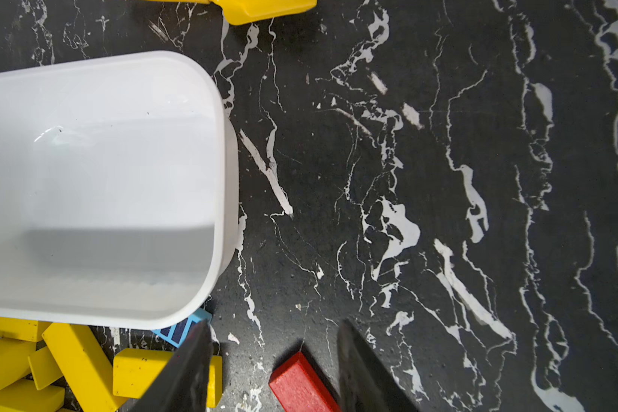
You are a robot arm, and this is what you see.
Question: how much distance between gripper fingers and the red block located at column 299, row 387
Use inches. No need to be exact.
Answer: approx 5 in

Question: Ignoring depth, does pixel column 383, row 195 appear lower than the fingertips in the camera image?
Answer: no

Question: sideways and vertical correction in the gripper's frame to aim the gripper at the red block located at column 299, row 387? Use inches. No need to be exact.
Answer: right by 1 in, down by 4 in

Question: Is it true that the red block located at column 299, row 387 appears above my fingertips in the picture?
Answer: no

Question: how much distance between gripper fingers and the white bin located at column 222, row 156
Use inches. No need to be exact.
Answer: approx 4 in

